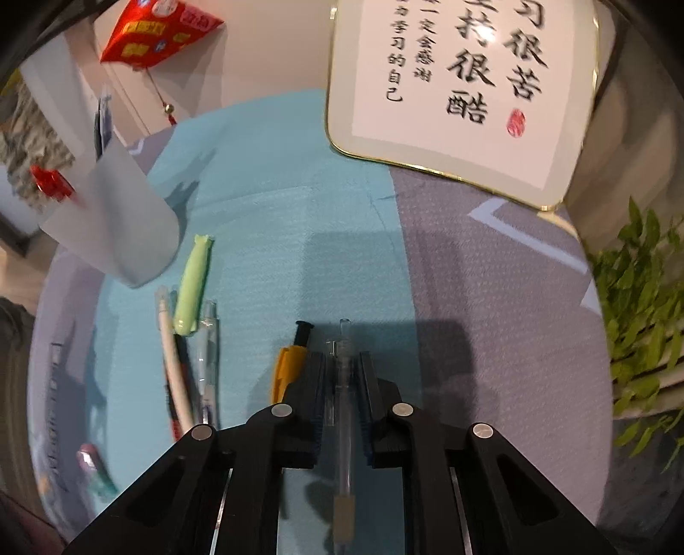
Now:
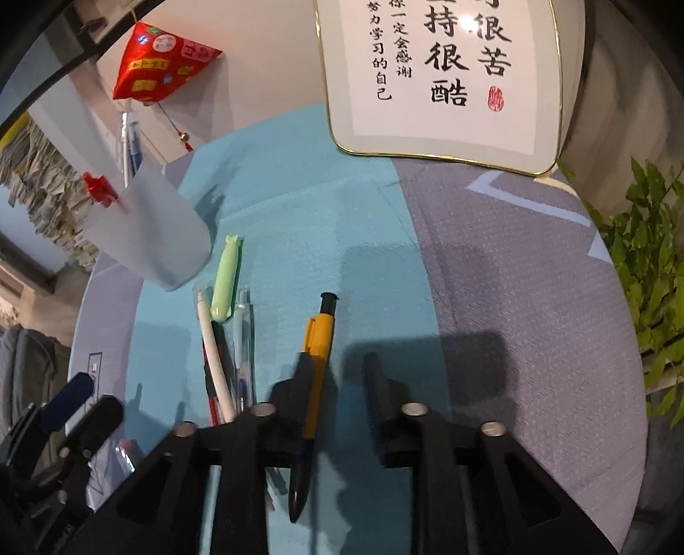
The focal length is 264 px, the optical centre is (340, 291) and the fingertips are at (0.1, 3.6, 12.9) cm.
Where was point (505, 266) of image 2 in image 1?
[497, 309]
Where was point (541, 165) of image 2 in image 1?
[549, 200]
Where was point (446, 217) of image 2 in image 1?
[442, 246]
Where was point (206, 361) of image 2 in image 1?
[168, 380]
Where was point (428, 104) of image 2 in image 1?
[442, 114]
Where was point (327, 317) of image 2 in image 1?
[300, 349]
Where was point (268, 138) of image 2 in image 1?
[255, 123]
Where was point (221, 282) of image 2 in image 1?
[186, 290]
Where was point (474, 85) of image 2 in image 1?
[497, 104]
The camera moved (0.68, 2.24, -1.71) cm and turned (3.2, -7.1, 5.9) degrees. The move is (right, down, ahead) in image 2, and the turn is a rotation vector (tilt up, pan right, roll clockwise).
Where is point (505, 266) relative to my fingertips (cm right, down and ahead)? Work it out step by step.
In image 1: (497, 309)
Lens distortion: large, but it has little effect on this depth
Corrected for the turn = (497, 309) rotated by (-3.2, 7.1, -5.9) degrees = (548, 307)
Parallax in x = 548 - 505 = 43 px
Pixels from centre = 548 - 340 = 208 px
Depth = (focal length * move right - pixels from centre * move ahead) / parallax = (264 * 0.68 - 208 * (-1.71)) / 43 = (179.52 - (-355.68)) / 43 = 535.2 / 43 = 12.4 cm
Right of the camera: about 9.1 cm
Down from the camera: about -1.4 cm
Offset = (right, down, depth) - fingertips = (9.1, -1.4, 12.4) - (0.1, 3.6, 12.9) = (9.0, -5.0, -0.5) cm
Between the fingers? no
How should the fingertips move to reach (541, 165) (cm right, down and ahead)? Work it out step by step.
In image 1: (549, 200)
Lens distortion: too large to triangulate
Depth by eye: about 14.4 cm
Right of the camera: about 15.9 cm
Down from the camera: about -10.0 cm
Offset = (right, down, depth) - fingertips = (15.9, -10.0, 14.4) - (0.1, 3.6, 12.9) = (15.8, -13.6, 1.5) cm
Between the fingers? no
